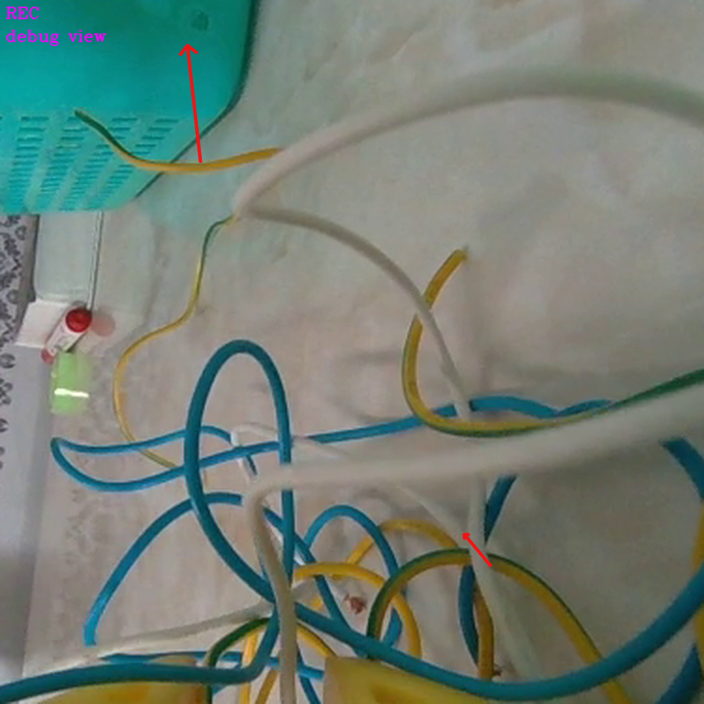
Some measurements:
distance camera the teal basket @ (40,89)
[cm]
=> 20.1 centimetres.
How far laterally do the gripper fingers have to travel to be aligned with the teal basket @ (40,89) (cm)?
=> 6.1 centimetres left.
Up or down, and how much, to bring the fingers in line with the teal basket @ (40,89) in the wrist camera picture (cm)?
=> 6.5 centimetres up.
